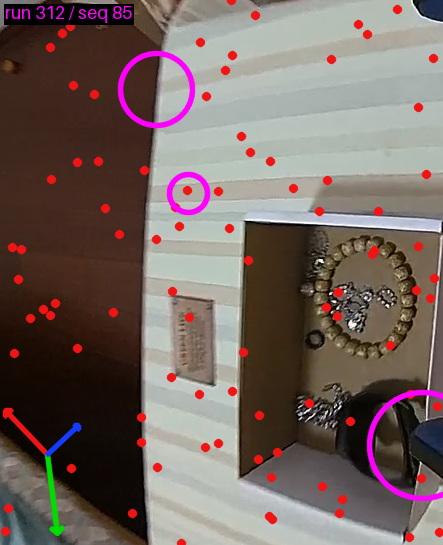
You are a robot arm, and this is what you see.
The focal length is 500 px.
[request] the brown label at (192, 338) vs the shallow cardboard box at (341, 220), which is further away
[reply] The brown label.
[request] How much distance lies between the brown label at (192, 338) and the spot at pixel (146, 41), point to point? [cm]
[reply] 90.8 centimetres.
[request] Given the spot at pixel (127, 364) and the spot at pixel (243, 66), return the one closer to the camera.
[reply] The spot at pixel (243, 66).
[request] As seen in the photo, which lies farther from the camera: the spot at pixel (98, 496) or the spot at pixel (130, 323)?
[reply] The spot at pixel (98, 496).
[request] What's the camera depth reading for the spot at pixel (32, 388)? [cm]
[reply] 156.3 centimetres.
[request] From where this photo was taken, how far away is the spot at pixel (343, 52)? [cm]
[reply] 31.2 centimetres.
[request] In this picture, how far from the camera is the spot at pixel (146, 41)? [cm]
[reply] 109.2 centimetres.
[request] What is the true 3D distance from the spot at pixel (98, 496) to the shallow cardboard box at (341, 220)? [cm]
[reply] 139.9 centimetres.
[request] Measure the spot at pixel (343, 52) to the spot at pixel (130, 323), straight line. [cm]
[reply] 96.3 centimetres.
